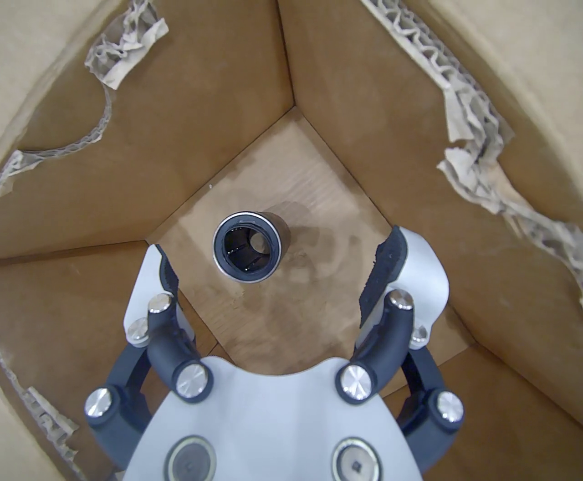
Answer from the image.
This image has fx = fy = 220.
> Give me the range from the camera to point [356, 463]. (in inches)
About 1.7 in
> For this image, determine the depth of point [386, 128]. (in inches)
About 3.9 in
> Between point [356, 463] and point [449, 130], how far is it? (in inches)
About 3.6 in
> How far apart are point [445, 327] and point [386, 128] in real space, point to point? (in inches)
About 7.8 in
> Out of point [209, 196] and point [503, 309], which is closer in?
Point [503, 309]
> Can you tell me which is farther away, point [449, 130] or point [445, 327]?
Point [445, 327]
